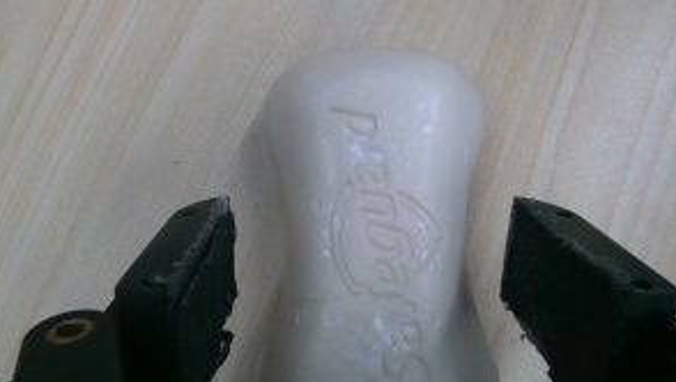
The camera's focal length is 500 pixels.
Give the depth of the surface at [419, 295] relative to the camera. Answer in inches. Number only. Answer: 3.9
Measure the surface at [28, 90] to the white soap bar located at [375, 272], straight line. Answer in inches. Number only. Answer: 4.6
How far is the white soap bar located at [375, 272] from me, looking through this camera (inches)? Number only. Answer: 3.9
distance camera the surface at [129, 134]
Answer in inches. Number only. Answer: 5.5
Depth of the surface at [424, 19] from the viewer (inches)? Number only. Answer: 5.7
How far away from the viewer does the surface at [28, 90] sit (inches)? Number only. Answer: 5.6
